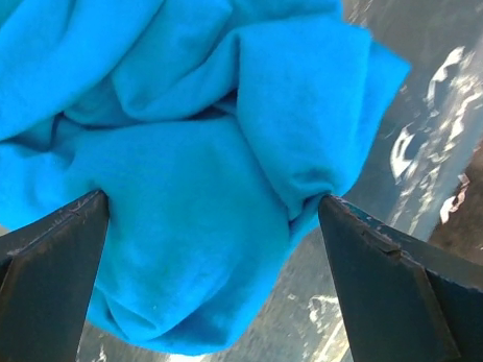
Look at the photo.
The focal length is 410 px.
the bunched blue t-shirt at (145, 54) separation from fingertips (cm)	7
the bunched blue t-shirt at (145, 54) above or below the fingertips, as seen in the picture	above
